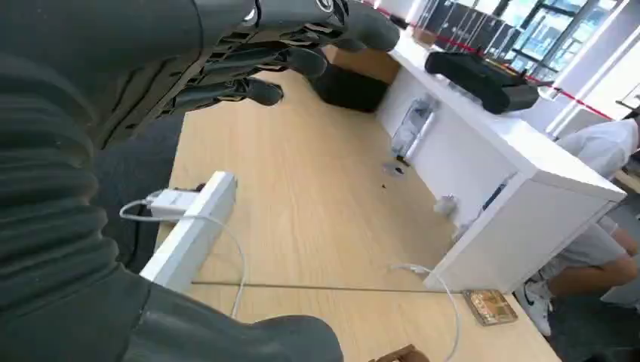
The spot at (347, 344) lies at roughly 38.5 cm from the camera.
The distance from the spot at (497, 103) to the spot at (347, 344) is 42.7 cm.
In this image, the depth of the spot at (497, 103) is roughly 52.0 cm.
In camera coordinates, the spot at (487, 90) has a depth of 52.9 cm.
